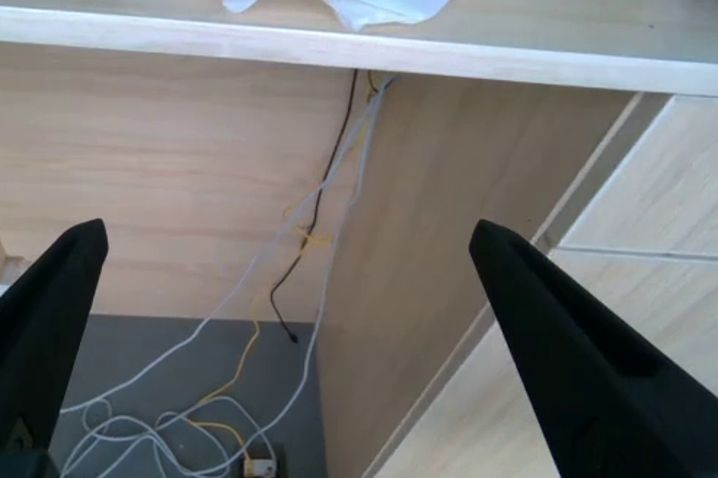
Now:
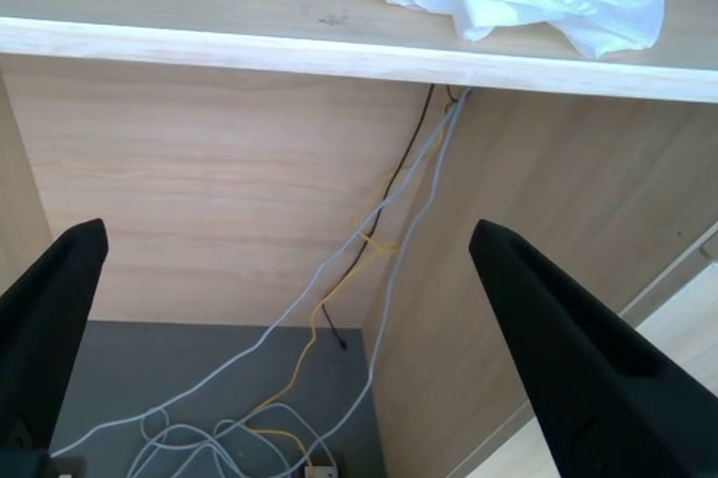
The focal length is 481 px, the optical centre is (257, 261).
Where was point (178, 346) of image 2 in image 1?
[127, 337]
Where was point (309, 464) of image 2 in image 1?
[247, 456]
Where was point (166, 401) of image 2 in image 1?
[106, 392]
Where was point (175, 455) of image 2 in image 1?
[114, 446]
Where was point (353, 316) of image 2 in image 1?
[301, 310]
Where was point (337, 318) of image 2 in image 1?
[285, 311]
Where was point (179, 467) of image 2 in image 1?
[117, 458]
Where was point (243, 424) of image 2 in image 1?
[186, 417]
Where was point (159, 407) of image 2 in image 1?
[99, 397]
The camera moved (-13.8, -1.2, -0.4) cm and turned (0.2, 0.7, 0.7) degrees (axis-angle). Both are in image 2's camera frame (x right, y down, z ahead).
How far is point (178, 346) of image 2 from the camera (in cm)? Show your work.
Same point in image 1: (127, 337)
Lens distortion: small
Without the rotation = (127, 337) rotated by (-0.2, -0.7, -0.7) degrees = (122, 341)
Parallax in x = 122 − 178 = -56 px
Pixels from centre = 122 − 257 = -135 px
Depth = (focal length × move right − pixels from centre × move ahead) / parallax = (481 × (-13.8) − (-135) × (-0.4)) / (-56) = (-6637.8 − 54) / (-56) = -6691.8 / (-56) = 119.5 cm
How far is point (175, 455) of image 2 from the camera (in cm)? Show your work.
Same point in image 1: (114, 446)
Lens distortion: small
Without the rotation = (114, 446) rotated by (-0.2, -0.7, -0.7) degrees = (110, 450)
Parallax in x = 110 − 175 = -65 px
Pixels from centre = 110 − 257 = -147 px
Depth = (focal length × move right − pixels from centre × move ahead) / parallax = (481 × (-13.8) − (-147) × (-0.4)) / (-65) = (-6637.8 − 58.8) / (-65) = -6696.6 / (-65) = 103.0 cm
